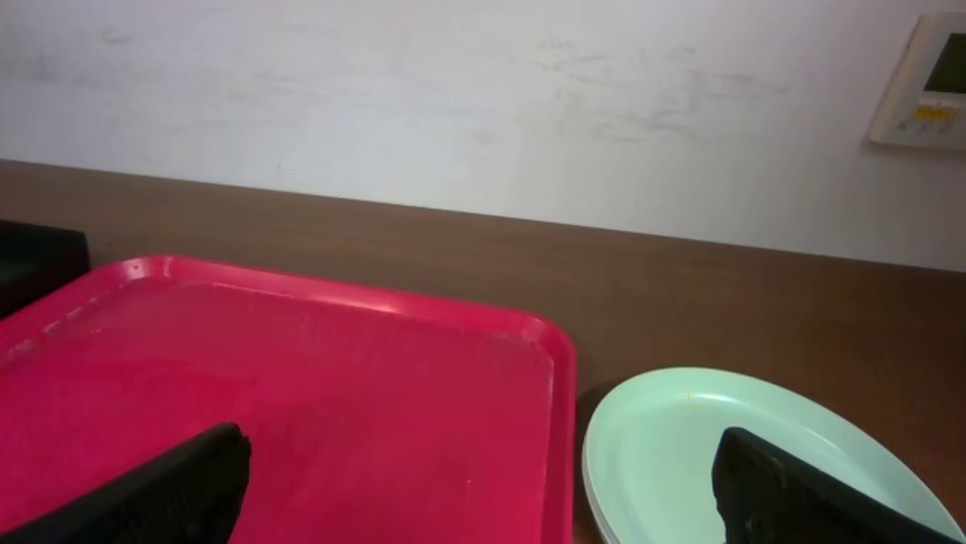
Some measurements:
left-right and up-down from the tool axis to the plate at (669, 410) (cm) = right: 13.0, down: 15.5
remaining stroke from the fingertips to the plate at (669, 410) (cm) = 19.4
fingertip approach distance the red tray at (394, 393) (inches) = 8.1
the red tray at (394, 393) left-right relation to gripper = left
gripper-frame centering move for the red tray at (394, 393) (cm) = left: 6.0, down: 15.0
